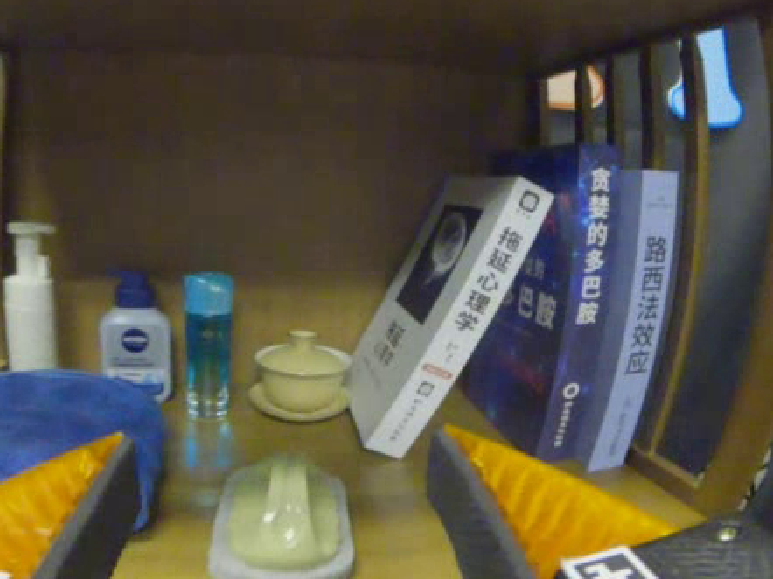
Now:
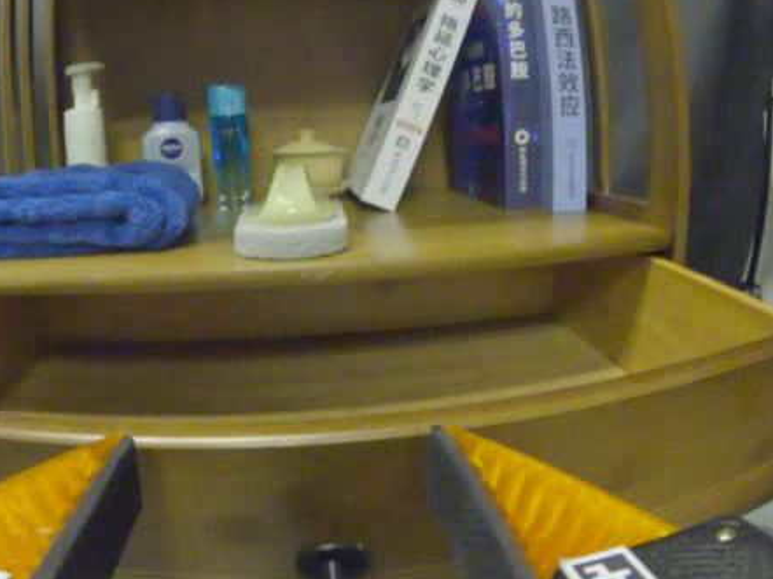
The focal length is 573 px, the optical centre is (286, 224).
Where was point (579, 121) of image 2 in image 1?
[643, 379]
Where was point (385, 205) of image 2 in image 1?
[393, 452]
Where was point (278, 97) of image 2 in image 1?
[271, 270]
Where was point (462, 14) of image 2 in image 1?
[528, 229]
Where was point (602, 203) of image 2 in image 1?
[643, 465]
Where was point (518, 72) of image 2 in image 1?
[585, 316]
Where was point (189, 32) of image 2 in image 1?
[169, 176]
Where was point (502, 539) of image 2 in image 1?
on the gripper
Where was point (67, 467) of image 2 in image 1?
on the gripper
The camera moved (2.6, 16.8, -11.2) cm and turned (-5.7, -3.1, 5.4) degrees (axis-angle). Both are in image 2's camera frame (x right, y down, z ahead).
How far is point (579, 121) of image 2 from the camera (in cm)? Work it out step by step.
In image 1: (643, 379)
Lens distortion: too large to triangulate
Depth ~ 43.8 cm
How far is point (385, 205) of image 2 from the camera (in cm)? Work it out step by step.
In image 1: (393, 452)
Lens distortion: too large to triangulate
Depth ~ 51.1 cm
